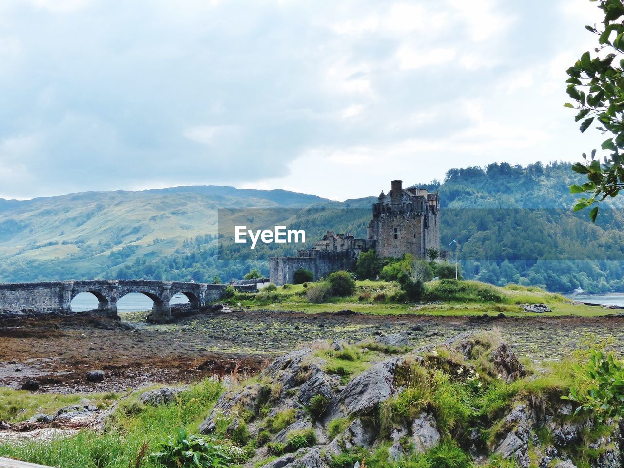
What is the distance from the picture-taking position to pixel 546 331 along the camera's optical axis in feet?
123

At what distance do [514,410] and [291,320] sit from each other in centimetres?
4294

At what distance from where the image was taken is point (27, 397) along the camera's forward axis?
17.5 meters

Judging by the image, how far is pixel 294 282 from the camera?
7694 centimetres

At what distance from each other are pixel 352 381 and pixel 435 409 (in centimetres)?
158

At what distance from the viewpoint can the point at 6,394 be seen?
17.8 metres

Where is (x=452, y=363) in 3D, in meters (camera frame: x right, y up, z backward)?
(2.61, -2.40, -9.97)

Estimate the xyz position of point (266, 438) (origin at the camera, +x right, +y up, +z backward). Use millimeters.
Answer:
(-770, -3447, -9070)

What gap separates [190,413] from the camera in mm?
11273

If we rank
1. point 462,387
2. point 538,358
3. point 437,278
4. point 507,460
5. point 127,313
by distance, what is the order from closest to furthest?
point 507,460
point 462,387
point 538,358
point 437,278
point 127,313

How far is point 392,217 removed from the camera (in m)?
75.3

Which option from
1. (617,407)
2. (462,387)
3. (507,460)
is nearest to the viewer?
(617,407)

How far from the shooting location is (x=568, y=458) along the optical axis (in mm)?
7844

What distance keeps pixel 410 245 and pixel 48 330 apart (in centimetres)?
4746

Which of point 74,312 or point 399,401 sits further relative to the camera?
point 74,312

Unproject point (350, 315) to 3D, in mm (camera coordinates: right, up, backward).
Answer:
(3715, -7781, -51469)

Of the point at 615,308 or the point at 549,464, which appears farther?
the point at 615,308

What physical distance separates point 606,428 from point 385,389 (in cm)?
339

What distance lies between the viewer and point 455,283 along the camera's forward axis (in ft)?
193

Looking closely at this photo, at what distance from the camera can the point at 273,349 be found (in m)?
33.2

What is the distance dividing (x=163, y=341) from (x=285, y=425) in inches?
1319

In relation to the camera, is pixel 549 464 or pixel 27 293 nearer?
pixel 549 464

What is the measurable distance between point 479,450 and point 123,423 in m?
6.88
